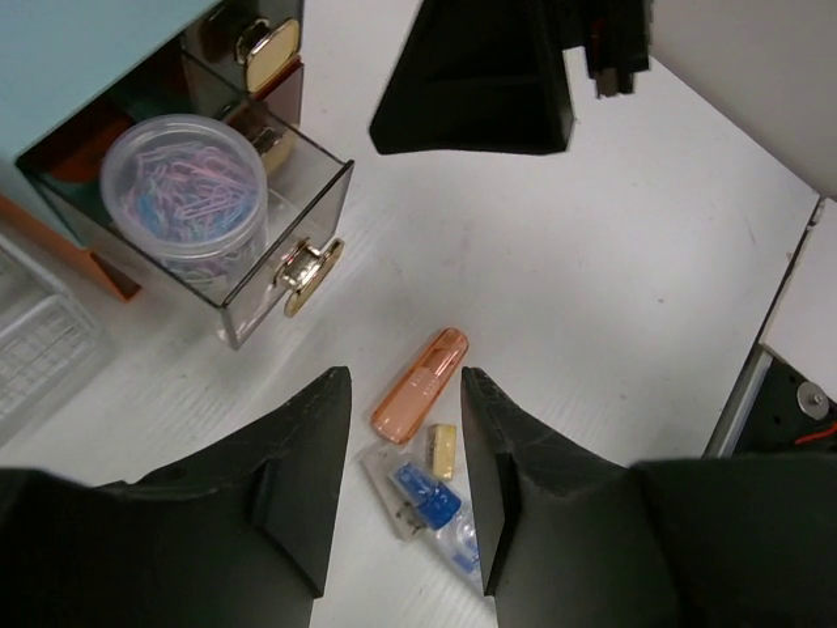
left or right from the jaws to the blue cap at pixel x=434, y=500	Right.
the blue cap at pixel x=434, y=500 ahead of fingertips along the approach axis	2.0 centimetres.
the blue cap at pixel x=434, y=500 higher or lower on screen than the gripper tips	Lower.
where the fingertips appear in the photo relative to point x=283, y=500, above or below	Above.
